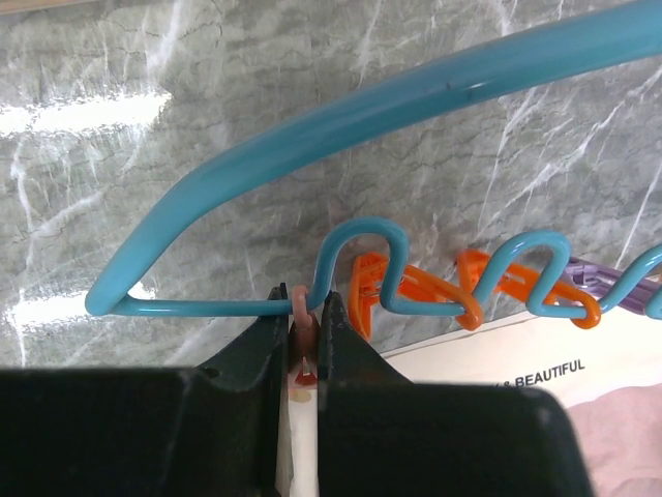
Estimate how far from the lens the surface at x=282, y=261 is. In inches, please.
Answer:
7.0 inches
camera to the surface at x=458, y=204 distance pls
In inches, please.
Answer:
7.7 inches
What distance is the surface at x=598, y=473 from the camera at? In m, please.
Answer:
0.286 meters
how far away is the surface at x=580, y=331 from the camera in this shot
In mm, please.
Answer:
241 millimeters
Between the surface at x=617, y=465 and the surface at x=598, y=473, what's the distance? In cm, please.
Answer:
1.6 centimeters
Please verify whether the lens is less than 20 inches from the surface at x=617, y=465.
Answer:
yes
